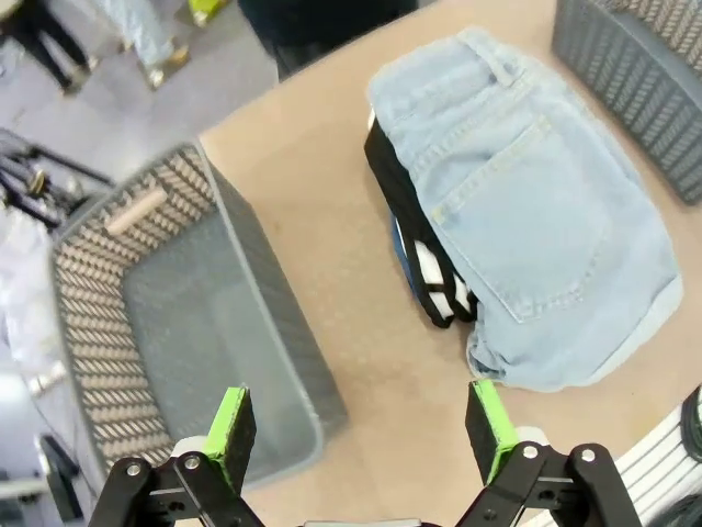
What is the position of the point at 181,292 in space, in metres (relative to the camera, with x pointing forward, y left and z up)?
(0.434, 0.195, -0.032)

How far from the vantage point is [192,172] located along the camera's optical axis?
14.81 inches

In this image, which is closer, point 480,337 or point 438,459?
point 480,337

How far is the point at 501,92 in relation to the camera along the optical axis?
0.883 feet

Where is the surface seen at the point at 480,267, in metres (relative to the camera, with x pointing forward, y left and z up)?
(0.262, -0.091, -0.002)

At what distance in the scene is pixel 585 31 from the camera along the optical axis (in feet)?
1.094

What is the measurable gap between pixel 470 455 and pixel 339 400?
13.7 centimetres

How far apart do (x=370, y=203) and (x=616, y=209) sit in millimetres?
246

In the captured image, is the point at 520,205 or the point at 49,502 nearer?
the point at 520,205

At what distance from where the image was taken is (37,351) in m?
1.443

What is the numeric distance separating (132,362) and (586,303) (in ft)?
1.496

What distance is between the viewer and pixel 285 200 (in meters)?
0.440

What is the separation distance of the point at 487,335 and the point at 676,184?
316mm

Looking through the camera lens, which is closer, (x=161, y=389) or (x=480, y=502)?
(x=480, y=502)

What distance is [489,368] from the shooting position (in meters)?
0.298

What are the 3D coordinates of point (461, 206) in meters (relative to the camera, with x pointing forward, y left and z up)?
(0.263, -0.077, 0.040)

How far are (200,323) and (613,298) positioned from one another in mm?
404

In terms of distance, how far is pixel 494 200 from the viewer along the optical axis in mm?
259

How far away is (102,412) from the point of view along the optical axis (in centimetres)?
31.7

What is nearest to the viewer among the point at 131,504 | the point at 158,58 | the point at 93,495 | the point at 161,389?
the point at 131,504

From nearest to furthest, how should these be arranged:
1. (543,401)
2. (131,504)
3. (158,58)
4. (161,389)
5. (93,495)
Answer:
(131,504) → (543,401) → (161,389) → (93,495) → (158,58)

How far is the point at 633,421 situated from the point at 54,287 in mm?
611

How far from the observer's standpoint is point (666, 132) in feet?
1.013
